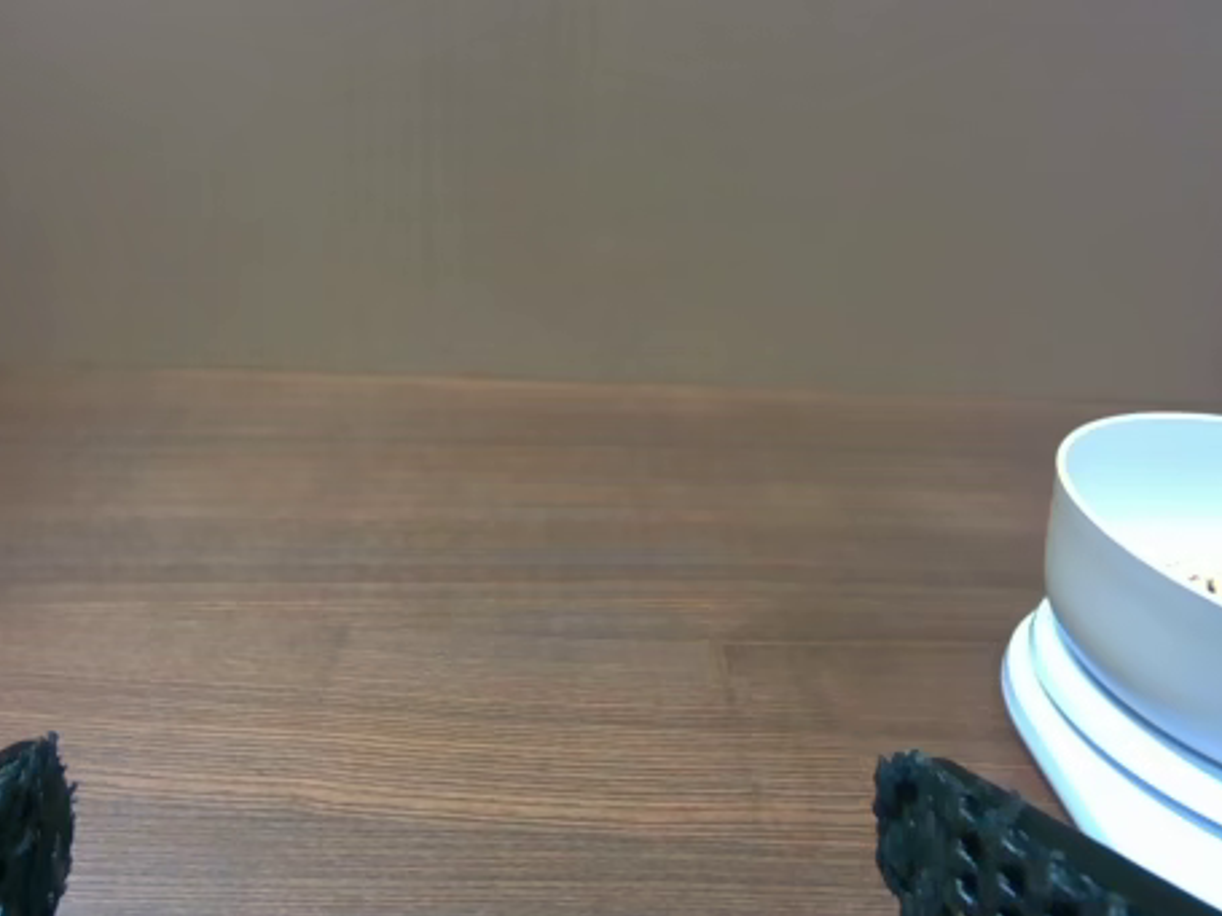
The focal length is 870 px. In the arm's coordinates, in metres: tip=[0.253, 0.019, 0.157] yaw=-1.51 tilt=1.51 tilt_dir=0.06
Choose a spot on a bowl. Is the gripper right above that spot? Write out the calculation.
Bowl: at (1209, 605)
Where the gripper would land: below the picture
Error right in the picture: about 0.199 m
Error up in the picture: about 0.124 m
Picture right, in the arm's axes = (cos(yaw), sin(yaw)) = (cos(-1.51), sin(-1.51)) = (0.061, -0.998)
Picture up, in the arm's axes = (-sin(yaw), cos(yaw)) = (0.998, 0.061)
Move = error right * picture right + error up * picture up = 0.199 * (0.061, -0.998) + 0.124 * (0.998, 0.061) = (0.136, -0.191) m
Target = tip + move = (0.253, 0.019) + (0.136, -0.191) = (0.389, -0.172) m
Distance to move = sqrt(0.136^2 + (-0.191)^2) = 0.234 m
Lined up (within 0.02 m)? 0.234 >= 0.02, so no
